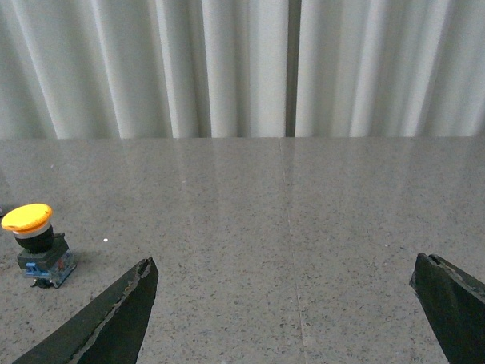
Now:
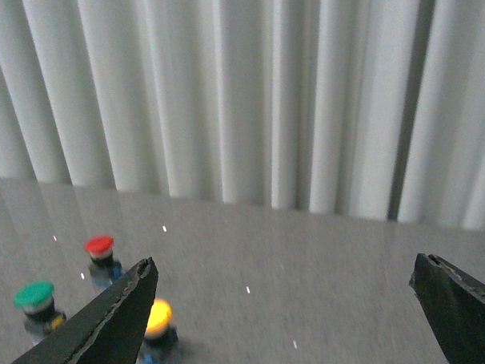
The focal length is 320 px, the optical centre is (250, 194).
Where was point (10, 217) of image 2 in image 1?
out of view
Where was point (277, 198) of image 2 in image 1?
[177, 129]
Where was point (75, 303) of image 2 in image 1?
out of view
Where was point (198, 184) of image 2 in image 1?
[91, 125]
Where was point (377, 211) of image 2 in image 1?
[275, 129]
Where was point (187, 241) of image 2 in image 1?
[80, 174]
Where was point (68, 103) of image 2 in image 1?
out of view
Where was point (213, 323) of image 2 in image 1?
[111, 234]
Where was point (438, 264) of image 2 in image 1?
on the gripper
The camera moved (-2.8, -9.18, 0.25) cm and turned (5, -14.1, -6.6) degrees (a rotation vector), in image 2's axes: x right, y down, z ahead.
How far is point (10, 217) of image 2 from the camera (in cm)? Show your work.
In image 1: out of view, so can't triangulate
Depth ~ 65.9 cm
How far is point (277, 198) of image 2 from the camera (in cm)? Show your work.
In image 1: (177, 129)
Lens distortion: small
Corrected for the turn = (177, 129) rotated by (-5, 14.1, 6.6) degrees = (263, 156)
Parallax in y = 156 - 198 = -42 px
Pixels from centre = 156 - 194 = -38 px
Depth = (focal length * move down - pixels from centre * move ahead) / parallax = (320 * (-9.18) - (-38) * 0.25) / (-42) = (-2937.6 - (-9.5)) / (-42) = -2928.1 / (-42) = 69.7 cm
